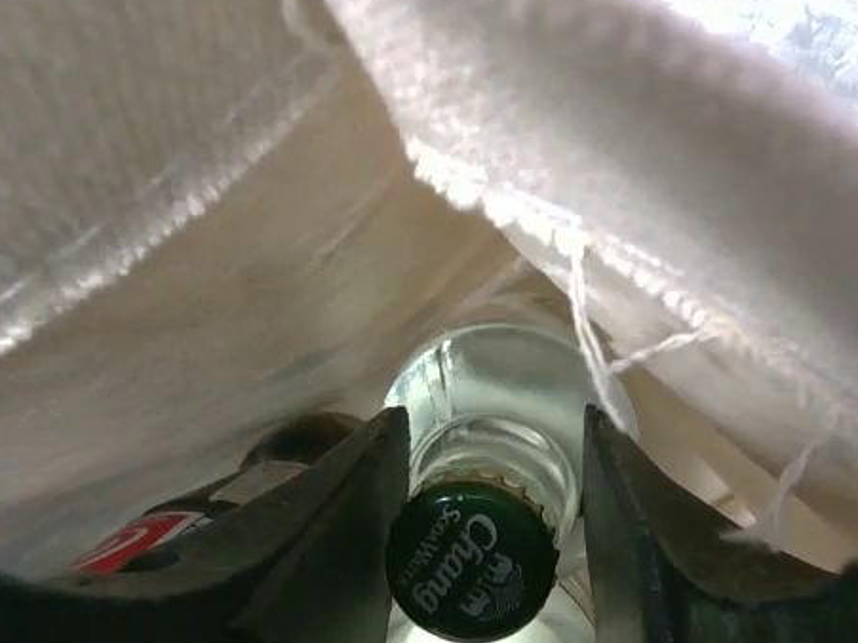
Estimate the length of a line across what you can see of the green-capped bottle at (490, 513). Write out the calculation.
True size: about 5.0 cm
Edges: (490, 324), (490, 640)
Apparent size = 640 - 324 = 316 px
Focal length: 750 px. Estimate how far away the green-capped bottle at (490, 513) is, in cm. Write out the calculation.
Depth = focal length * true size / apparent size = 750 * 5.0 / 316 = 11.9 cm
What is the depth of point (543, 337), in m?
0.118
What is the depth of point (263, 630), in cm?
6.8
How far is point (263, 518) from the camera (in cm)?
9.0
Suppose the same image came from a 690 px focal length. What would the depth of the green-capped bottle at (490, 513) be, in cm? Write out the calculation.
Depth = focal length * true size / apparent size = 690 * 5.0 / 316 = 10.9 cm
